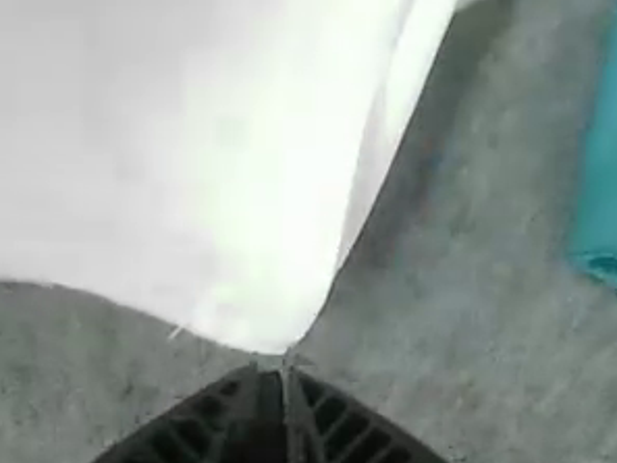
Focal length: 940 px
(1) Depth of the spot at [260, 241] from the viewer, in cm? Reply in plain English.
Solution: The depth of the spot at [260, 241] is 19.1 cm.
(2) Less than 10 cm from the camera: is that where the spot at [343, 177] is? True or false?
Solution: false
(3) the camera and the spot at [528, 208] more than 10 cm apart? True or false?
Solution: true
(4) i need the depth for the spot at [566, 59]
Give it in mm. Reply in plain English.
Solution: From the lens, the spot at [566, 59] is about 180 mm away.
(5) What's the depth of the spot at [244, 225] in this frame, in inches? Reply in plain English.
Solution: The spot at [244, 225] is at a depth of 7.5 in.
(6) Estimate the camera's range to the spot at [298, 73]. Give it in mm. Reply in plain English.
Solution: In this image, the depth of the spot at [298, 73] is roughly 181 mm.
